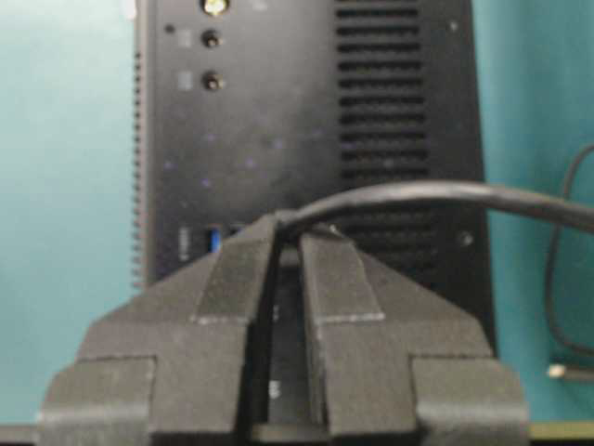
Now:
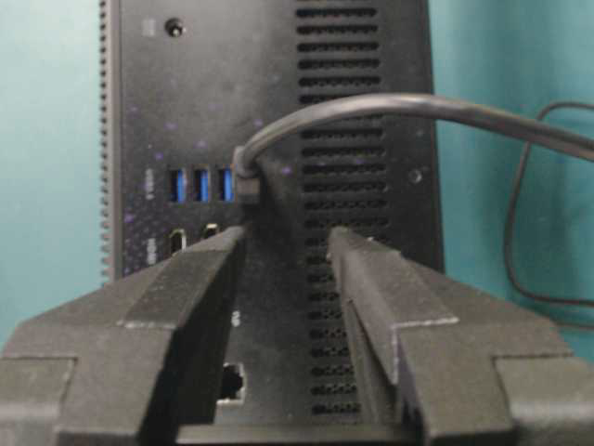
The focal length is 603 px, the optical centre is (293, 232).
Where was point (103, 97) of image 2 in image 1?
[137, 151]
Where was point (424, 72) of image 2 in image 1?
[472, 128]
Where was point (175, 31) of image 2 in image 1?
[212, 83]
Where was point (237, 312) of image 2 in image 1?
[274, 381]
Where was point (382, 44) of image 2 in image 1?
[429, 98]
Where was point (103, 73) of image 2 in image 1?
[137, 127]
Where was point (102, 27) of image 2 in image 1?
[137, 79]
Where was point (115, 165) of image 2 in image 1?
[149, 225]
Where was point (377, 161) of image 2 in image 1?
[423, 221]
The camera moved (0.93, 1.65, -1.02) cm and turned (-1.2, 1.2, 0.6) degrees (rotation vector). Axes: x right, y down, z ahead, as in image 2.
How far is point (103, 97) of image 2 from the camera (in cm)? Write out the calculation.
Same point in image 1: (137, 151)
Lens distortion: small
Corrected for the turn = (137, 151) rotated by (1.2, -1.2, -0.6) degrees = (122, 139)
Shift in y = 139 - 97 = 42 px
Pixels from centre = 139 - 232 = -93 px
Depth = (focal length * move down - pixels from centre * move ahead) / shift = (603 * 1.65 - (-93) * (-1.02)) / 42 = (994.95 - 94.86) / 42 = 900.09 / 42 = 21.4 cm
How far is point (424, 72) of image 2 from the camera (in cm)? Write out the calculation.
Same point in image 1: (472, 128)
Lens distortion: small
Corrected for the turn = (472, 128) rotated by (1.2, -1.2, -0.6) degrees = (458, 114)
Shift in y = 114 - 72 = 42 px
Pixels from centre = 114 - 232 = -118 px
Depth = (focal length * move down - pixels from centre * move ahead) / shift = (603 * 1.65 - (-118) * (-1.02)) / 42 = (994.95 - 120.36) / 42 = 874.59 / 42 = 20.8 cm
